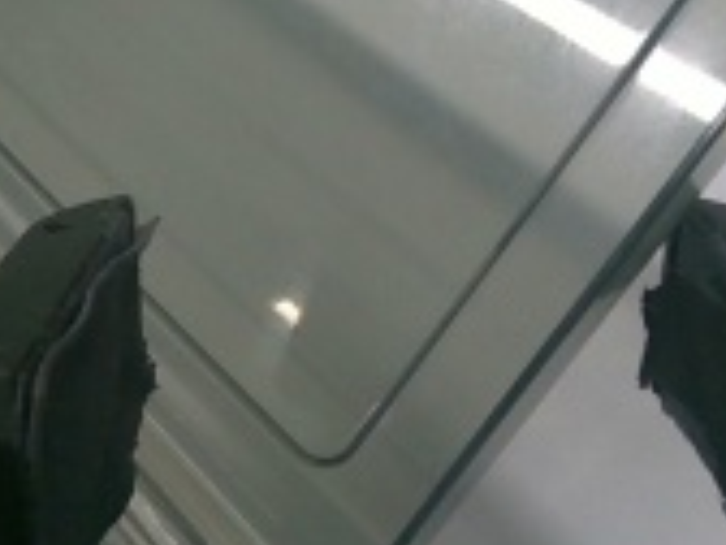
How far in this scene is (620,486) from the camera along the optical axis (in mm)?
147

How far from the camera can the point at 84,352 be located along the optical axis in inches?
3.07

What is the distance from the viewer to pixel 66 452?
0.074m

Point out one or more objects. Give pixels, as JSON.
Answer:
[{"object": "lid", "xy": [274, 75]}]

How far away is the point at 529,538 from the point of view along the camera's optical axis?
14.4 cm

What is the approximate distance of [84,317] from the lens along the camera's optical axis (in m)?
0.078

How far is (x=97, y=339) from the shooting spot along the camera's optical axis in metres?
0.082

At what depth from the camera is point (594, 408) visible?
0.500 ft

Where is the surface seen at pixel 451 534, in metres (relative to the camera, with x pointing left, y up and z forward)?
(-0.013, -0.039, 0.146)

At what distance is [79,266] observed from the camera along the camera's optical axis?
84 mm

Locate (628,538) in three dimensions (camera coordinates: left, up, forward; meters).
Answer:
(-0.039, -0.039, 0.144)
